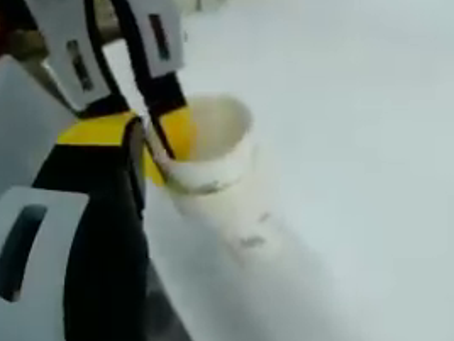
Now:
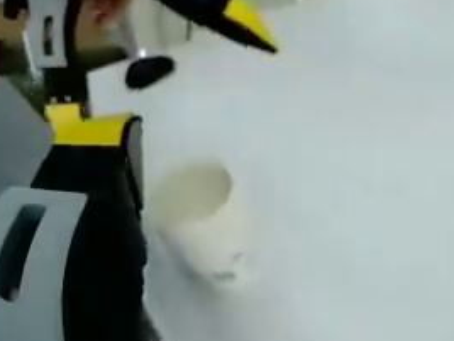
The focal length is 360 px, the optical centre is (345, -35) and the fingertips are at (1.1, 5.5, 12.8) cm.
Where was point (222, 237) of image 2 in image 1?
[246, 201]
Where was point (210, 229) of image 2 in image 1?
[234, 193]
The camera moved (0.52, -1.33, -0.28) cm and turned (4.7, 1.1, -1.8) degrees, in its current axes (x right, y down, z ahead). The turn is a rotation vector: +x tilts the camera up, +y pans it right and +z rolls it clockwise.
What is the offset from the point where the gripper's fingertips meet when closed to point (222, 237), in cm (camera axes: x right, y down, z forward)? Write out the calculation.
In image 1: (246, 201)
Lens distortion: too large to triangulate
Estimated depth ≈ 16.0 cm
Right of the camera ≈ -7.4 cm
Down from the camera ≈ 16.2 cm
Offset = (right, down, depth) − fingertips = (-7.4, 16.2, 16.0) − (1.1, 5.5, 12.8) = (-8.5, 10.7, 3.2) cm
If I closed now, would that point be between the fingertips? no
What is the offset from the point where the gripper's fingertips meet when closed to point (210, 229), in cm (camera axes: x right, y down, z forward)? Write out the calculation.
In image 1: (234, 193)
Lens distortion: too large to triangulate
Estimated depth ≈ 15.8 cm
Right of the camera ≈ -7.9 cm
Down from the camera ≈ 15.5 cm
Offset = (right, down, depth) − fingertips = (-7.9, 15.5, 15.8) − (1.1, 5.5, 12.8) = (-9.0, 10.0, 3.0) cm
If I closed now, would that point be between the fingertips? no
